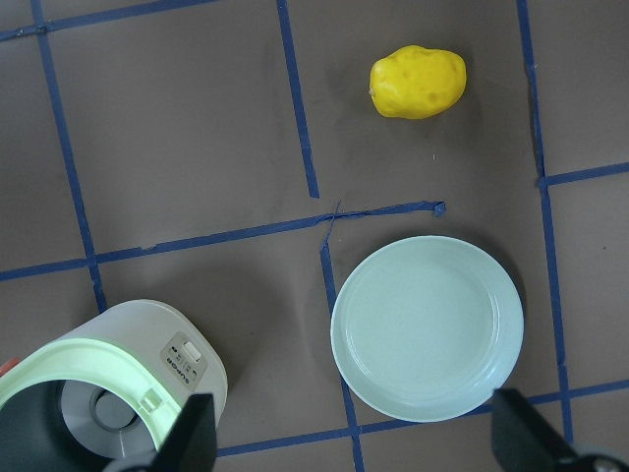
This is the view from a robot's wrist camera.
Question: Any idea how far the spot at column 574, row 283 is from the spot at column 3, row 127?
a) 27.5 cm
b) 41.6 cm
c) 62.9 cm
d) 18.2 cm
Answer: c

Question: Along the viewing direction, how far away is the spot at column 583, row 297?
a) 25.8 cm
b) 50.1 cm
Answer: b

Question: closer to camera: the spot at column 152, row 401 or the spot at column 574, row 283?
a) the spot at column 574, row 283
b) the spot at column 152, row 401
Answer: b

Question: what depth is the spot at column 232, row 367 at
a) 89.0 cm
b) 28.7 cm
c) 50.6 cm
d) 16.3 cm
Answer: c

Question: Say the depth of the spot at column 507, row 289.
a) 24.0 cm
b) 48.1 cm
Answer: b

Question: How far does the spot at column 230, row 310 lie from the point of view of this shot?
a) 102.3 cm
b) 49.8 cm
Answer: b

